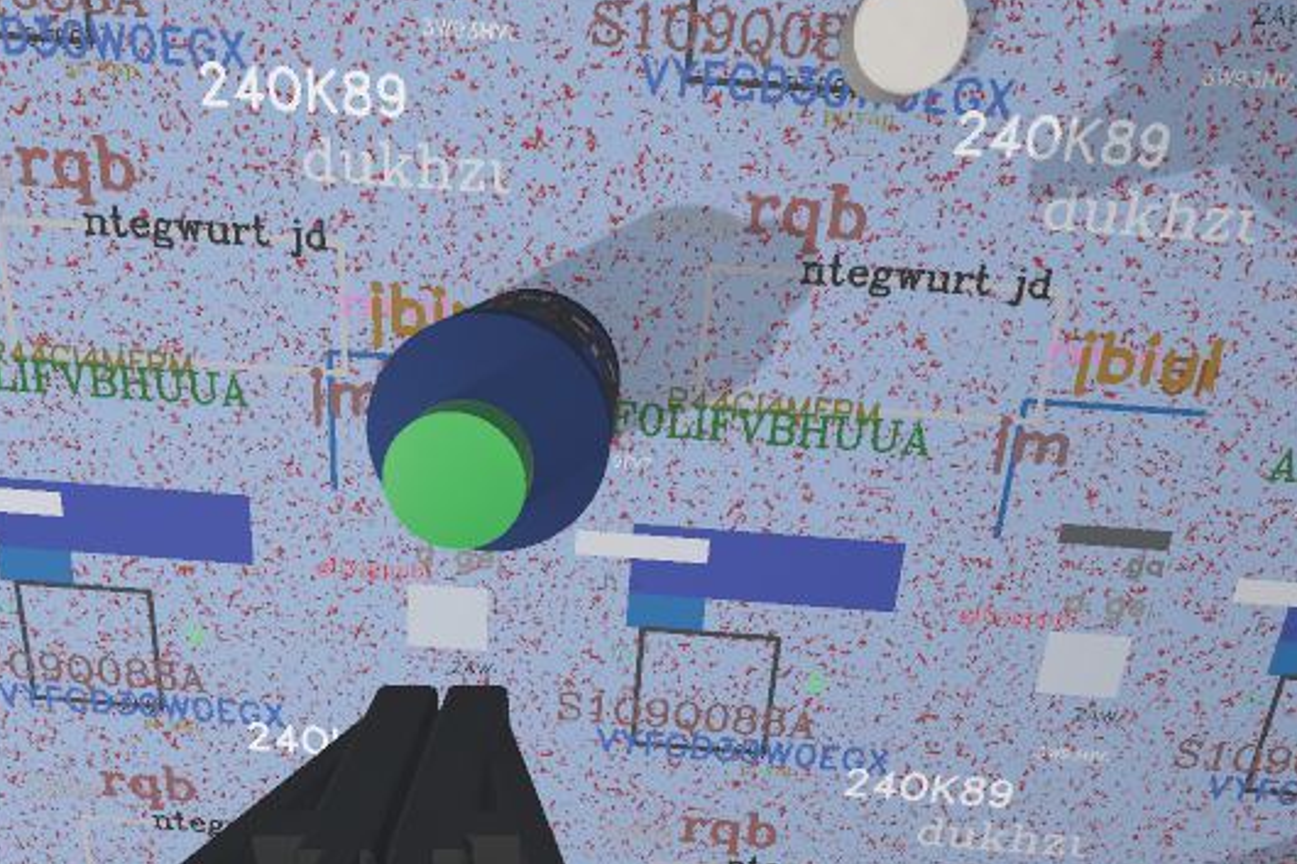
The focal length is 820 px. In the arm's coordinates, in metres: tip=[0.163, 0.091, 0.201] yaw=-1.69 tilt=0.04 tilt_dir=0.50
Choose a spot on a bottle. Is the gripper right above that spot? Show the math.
Bottle: pixel (495, 422)
Going straight down, the gripper lands at: (553, 461)
Gap right in the image ≈ -0.010 m
Gap up in the image ≈ 0.013 m
Image right, in the arm's axes = (cos(yaw), sin(yaw)) = (cos(-1.69), sin(-1.69)) = (-0.119, -0.993)
Image up, in the arm's axes = (-sin(yaw), cos(yaw)) = (0.993, -0.119)
Move = gap right · image right + gap up · image up = -0.010 · (-0.119, -0.993) + 0.013 · (0.993, -0.119) = (0.014, 0.008) m
Target = tip + move = (0.163, 0.091) + (0.014, 0.008) = (0.177, 0.099) m
Distance to move = √(0.014² + 0.008²) = 0.016 m
Lined up (within 0.02 m)? 0.016 < 0.02, so yes
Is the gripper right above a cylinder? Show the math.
Cylinder: pixel (904, 35)
Going straight down, the gripper lands at: (553, 461)
Gap right in the image ≈ 0.097 m
Gap up in the image ≈ 0.104 m
Image right, in the arm's axes = (cos(yaw), sin(yaw)) = (cos(-1.69), sin(-1.69)) = (-0.119, -0.993)
Image up, in the arm's axes = (-sin(yaw), cos(yaw)) = (0.993, -0.119)
Move = gap right · image right + gap up · image up = 0.097 · (-0.119, -0.993) + 0.104 · (0.993, -0.119) = (0.092, -0.109) m
Target = tip + move = (0.163, 0.091) + (0.092, -0.109) = (0.255, -0.018) m
Distance to move = √(0.092² + (-0.109)²) = 0.143 m
Lined up (within 0.02 m)? 0.143 ≥ 0.02, so no
